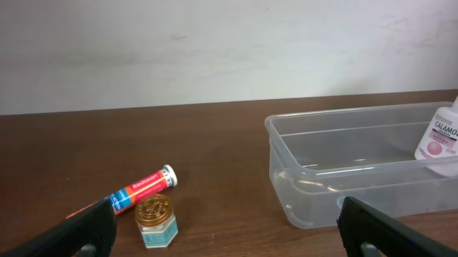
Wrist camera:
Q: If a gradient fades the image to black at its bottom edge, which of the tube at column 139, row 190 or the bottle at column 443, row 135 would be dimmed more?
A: The tube.
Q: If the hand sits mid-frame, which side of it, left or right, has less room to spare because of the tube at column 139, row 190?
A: Left.
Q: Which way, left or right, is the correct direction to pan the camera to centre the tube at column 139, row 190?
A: Left.
